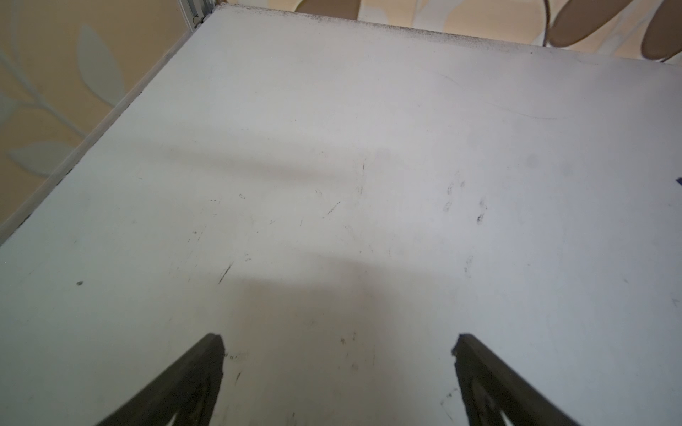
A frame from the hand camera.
**Tell me the distance between the camera and the spot at 530,313. In centimetres, please.**
approx. 14.9cm

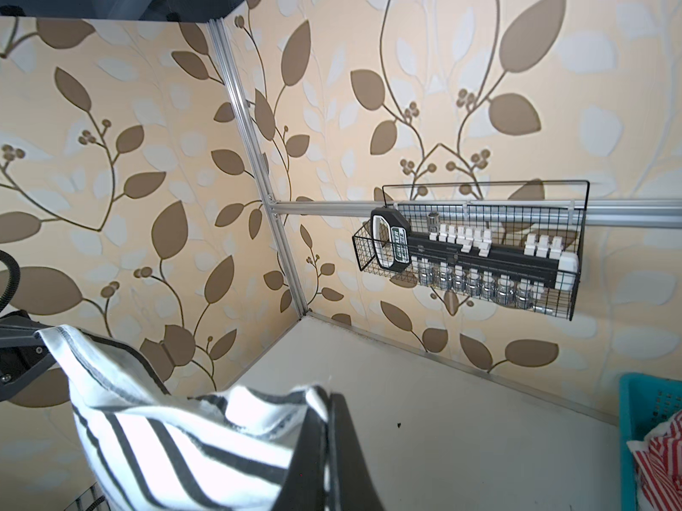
**Tell me the distance between the camera and the spot at 461,353. In centimetres, please.**
approx. 79.0cm

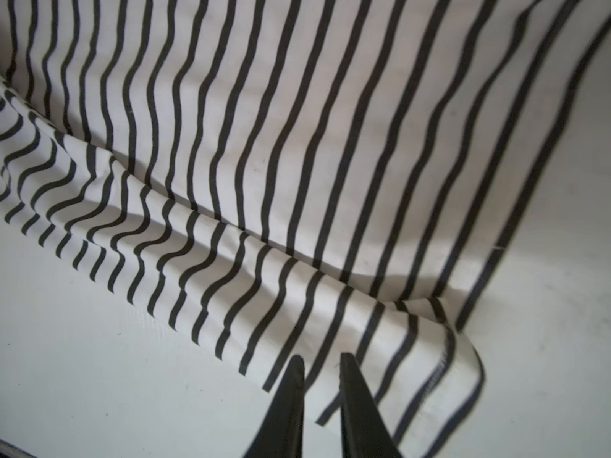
**Tell me the distance between the camera and the spot at 97,140. In centimetres, please.**
approx. 18.8cm

